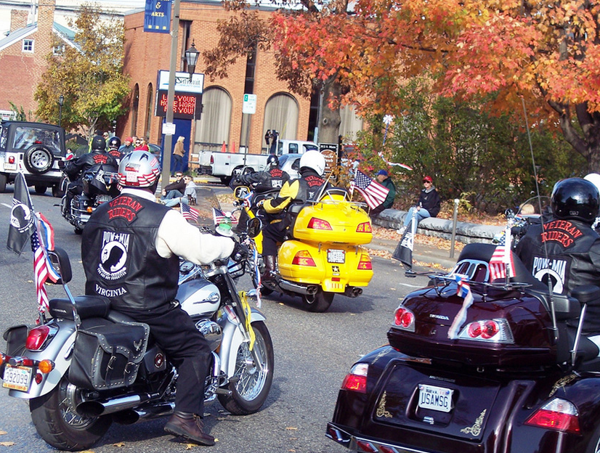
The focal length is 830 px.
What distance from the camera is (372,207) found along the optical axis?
11.6 m

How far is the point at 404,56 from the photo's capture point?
1796 cm

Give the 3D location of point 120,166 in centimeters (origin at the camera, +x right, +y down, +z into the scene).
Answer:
(-115, -38, 531)

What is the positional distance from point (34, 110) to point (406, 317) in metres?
66.9

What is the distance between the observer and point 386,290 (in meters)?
12.6

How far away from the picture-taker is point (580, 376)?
439 centimetres

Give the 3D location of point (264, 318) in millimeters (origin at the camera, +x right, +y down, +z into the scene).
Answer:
(-260, 666, 6038)

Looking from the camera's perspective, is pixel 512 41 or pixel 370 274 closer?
pixel 370 274

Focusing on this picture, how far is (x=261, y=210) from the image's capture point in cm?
1105

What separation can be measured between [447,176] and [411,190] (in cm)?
127

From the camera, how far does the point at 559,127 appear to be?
1912 cm

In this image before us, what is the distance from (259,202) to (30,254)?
447 cm

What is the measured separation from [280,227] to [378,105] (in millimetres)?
9927

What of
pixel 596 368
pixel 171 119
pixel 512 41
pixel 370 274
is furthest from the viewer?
pixel 171 119

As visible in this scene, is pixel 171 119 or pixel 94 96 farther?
pixel 94 96

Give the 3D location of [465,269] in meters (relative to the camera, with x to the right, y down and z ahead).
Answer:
(0.98, 0.26, 4.93)

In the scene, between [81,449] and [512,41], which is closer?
[81,449]

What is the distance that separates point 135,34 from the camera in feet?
183

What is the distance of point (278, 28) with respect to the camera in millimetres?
21611

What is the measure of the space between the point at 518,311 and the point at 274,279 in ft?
20.8

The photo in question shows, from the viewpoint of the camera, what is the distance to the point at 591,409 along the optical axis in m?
4.15

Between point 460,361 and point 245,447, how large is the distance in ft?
5.73

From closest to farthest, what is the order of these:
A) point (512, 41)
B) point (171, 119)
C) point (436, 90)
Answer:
1. point (512, 41)
2. point (436, 90)
3. point (171, 119)
